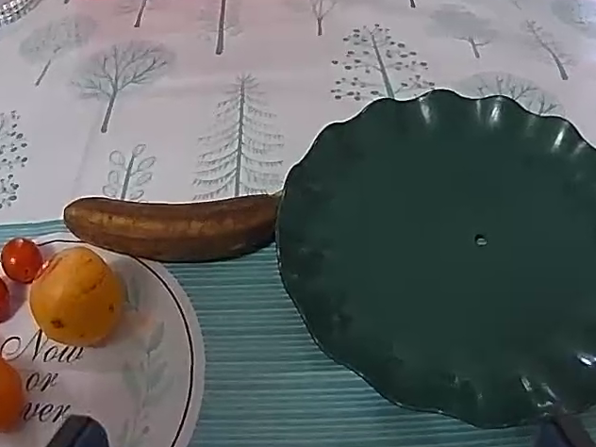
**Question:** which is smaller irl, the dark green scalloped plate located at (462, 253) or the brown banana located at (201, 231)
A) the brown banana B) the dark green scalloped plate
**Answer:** A) the brown banana

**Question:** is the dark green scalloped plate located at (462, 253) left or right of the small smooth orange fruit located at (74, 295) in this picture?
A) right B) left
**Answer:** A) right

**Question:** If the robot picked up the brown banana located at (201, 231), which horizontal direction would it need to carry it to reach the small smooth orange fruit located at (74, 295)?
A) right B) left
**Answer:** B) left

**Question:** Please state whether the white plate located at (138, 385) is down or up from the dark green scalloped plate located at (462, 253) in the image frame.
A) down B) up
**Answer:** A) down

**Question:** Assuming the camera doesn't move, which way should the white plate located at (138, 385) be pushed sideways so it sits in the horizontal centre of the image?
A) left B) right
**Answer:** B) right

